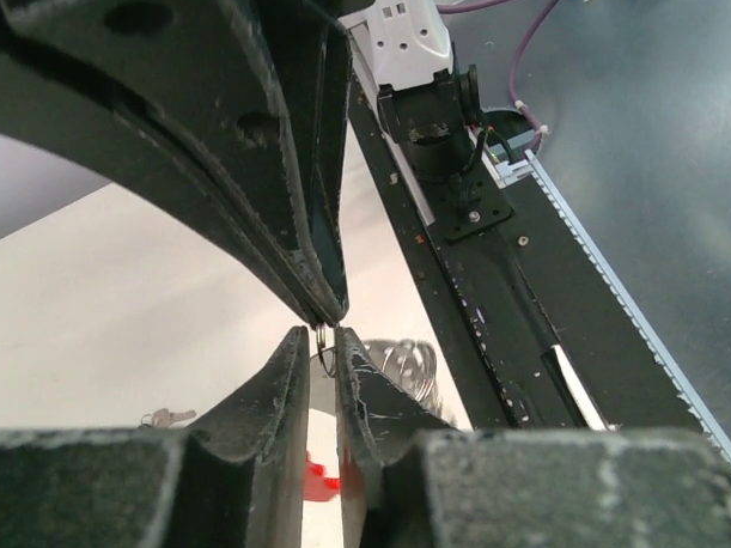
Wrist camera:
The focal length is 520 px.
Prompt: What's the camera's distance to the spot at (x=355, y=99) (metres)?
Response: 0.680 m

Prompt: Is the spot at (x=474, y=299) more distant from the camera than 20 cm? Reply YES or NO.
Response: YES

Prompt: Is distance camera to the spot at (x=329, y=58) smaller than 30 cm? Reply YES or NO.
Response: YES

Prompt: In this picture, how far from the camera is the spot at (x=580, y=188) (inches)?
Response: 20.1 in

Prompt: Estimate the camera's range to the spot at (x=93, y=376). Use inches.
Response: 22.9 in

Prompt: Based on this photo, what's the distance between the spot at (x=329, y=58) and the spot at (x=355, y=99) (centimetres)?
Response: 57.6 cm

